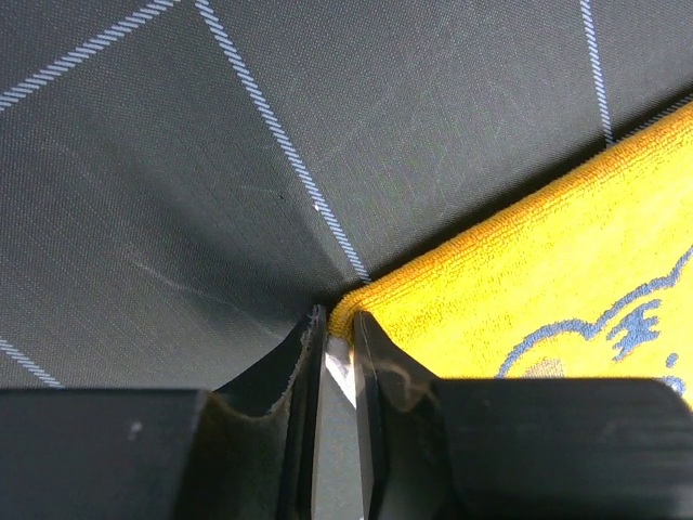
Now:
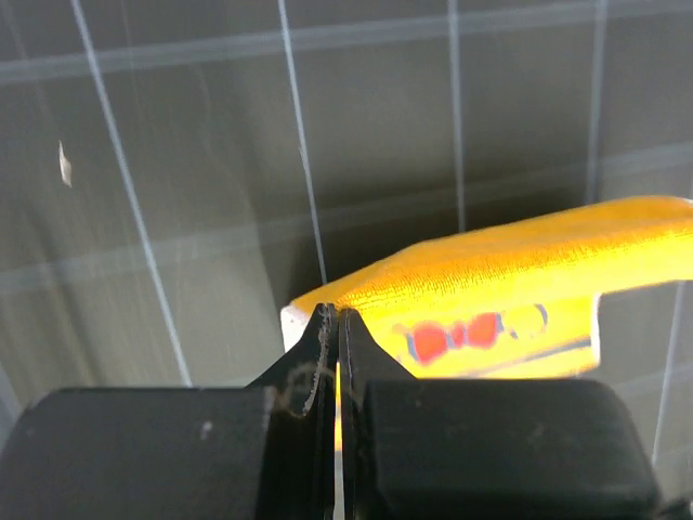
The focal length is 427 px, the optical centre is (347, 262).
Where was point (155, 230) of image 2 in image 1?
hidden
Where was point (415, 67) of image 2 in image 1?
out of view
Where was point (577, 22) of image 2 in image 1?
out of view
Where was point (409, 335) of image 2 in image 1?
hidden
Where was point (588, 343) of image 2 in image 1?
out of view
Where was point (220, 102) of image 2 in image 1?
[128, 183]
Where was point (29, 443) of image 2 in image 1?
on the gripper
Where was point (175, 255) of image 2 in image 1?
hidden
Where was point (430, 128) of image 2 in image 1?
[541, 54]
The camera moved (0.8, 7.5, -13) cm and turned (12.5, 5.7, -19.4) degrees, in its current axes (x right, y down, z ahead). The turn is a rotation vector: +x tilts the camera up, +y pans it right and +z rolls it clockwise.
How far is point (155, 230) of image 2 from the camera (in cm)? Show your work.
Match in image 1: hidden, so can't triangulate
Depth ≈ 25.8 cm
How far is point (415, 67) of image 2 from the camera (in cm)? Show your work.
Match in image 1: out of view, so can't triangulate
Depth ≈ 26.7 cm
